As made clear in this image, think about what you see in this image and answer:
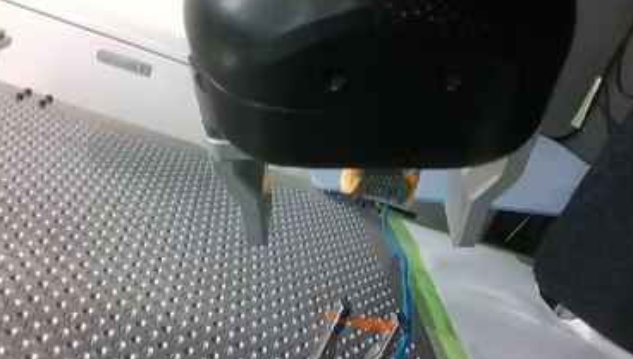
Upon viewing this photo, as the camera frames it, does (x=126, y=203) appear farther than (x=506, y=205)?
No

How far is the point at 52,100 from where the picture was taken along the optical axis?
0.777 m

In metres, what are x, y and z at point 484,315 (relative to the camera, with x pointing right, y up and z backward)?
(0.218, -0.177, -0.670)

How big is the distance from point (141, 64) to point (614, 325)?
105.5 centimetres

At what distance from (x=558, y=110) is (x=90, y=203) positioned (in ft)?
3.696

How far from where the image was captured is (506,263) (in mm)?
892

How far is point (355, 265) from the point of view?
0.647 metres

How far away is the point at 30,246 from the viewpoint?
17.58 inches

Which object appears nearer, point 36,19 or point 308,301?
point 308,301

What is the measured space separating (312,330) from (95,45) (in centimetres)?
93.0

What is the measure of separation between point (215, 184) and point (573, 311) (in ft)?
1.967

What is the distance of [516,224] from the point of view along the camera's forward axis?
133.6cm

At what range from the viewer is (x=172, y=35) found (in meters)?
1.186

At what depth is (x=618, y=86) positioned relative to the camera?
118.5 cm

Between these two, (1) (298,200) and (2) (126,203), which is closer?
(2) (126,203)

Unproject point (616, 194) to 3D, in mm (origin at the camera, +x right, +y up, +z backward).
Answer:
(466, -24, -809)

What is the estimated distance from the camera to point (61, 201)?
531mm

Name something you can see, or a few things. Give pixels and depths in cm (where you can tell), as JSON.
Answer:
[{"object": "cable", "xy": [403, 284]}, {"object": "white sheet", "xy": [537, 335], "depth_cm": 70.0}, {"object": "orange-tipped clip", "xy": [367, 322], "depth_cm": 22.3}]
